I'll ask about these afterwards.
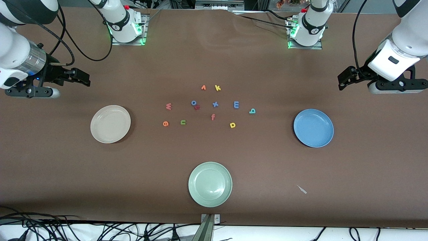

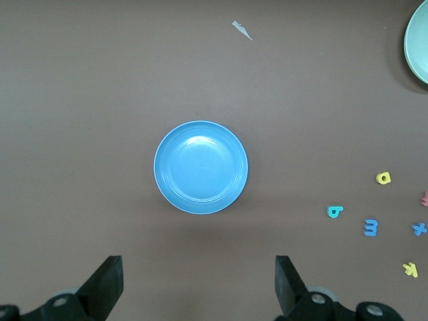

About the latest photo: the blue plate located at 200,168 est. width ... 200 millimeters.
